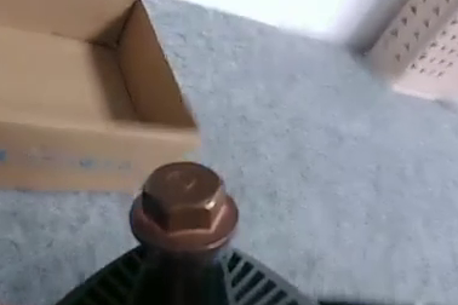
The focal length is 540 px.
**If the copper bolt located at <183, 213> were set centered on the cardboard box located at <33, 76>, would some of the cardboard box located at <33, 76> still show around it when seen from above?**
Yes.

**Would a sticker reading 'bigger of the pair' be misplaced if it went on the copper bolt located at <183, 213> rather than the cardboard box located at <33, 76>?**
Yes.

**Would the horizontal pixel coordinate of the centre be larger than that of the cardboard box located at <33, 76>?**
Yes.

